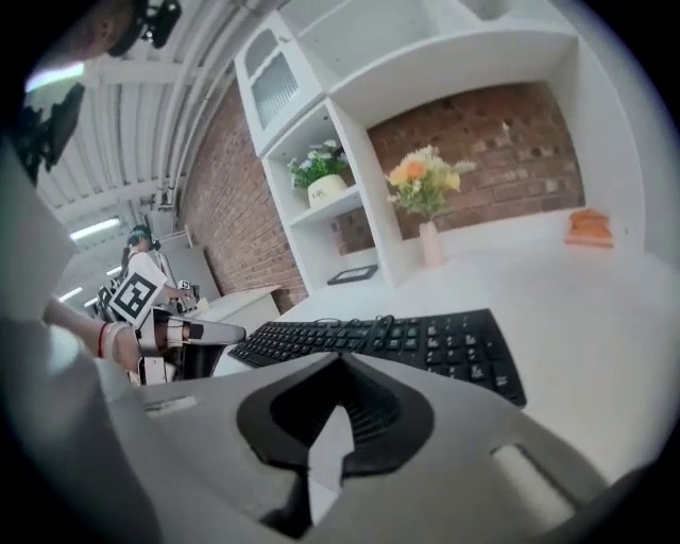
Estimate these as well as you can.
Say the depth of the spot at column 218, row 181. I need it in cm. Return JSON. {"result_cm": 117.3}
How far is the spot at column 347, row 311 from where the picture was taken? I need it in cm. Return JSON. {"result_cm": 34.9}
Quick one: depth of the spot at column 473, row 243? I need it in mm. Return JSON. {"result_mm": 422}
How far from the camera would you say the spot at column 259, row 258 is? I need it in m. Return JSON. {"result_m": 1.189}
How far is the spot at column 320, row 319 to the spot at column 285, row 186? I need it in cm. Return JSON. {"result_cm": 44.1}
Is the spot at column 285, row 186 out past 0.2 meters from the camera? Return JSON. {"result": true}
